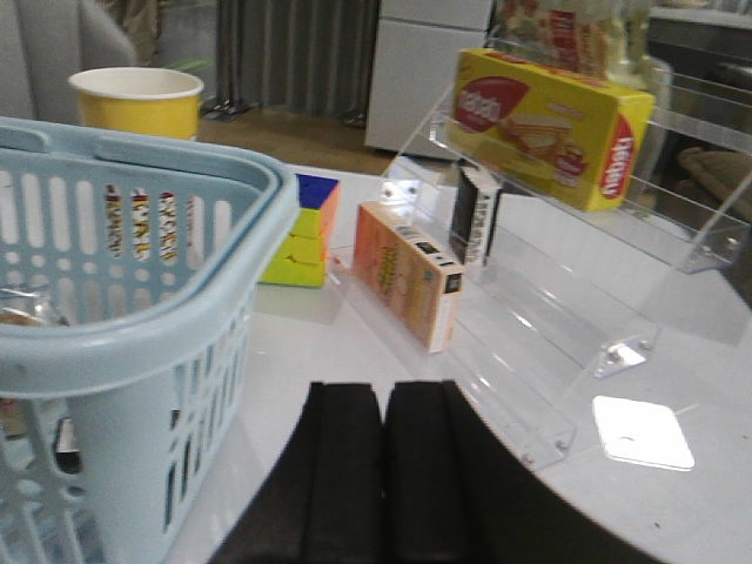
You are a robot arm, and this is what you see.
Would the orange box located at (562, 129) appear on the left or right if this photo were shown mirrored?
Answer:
left
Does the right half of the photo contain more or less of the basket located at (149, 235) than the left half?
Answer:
less
